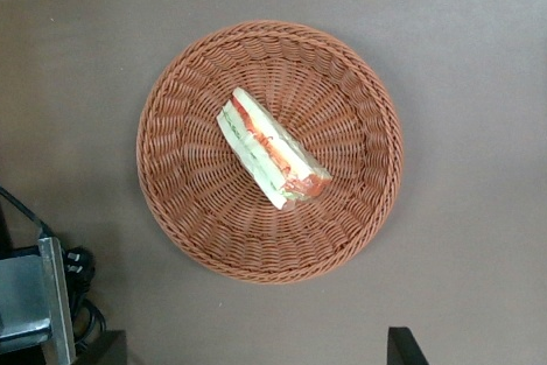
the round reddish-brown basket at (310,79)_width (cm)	29.1
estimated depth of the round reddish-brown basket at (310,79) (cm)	52.4
